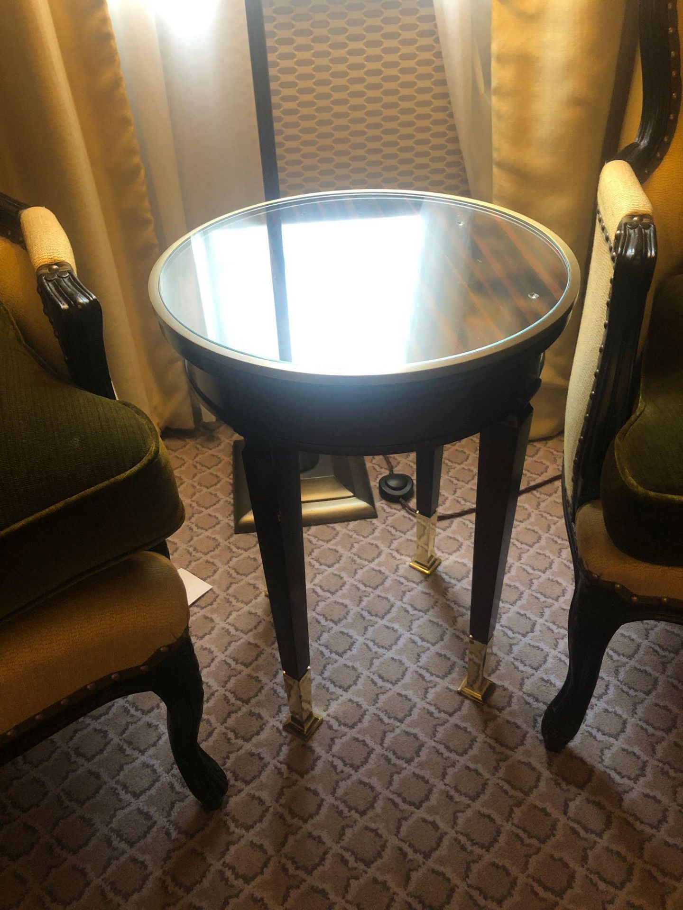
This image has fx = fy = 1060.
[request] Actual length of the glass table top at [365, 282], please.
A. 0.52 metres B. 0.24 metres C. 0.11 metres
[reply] A.
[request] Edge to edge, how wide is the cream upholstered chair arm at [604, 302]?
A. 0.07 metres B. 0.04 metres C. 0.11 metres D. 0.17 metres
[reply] A.
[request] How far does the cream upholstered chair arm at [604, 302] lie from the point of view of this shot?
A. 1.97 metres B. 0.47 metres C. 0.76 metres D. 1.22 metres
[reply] D.
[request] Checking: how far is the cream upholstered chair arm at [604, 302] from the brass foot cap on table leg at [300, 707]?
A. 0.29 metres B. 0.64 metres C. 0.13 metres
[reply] B.
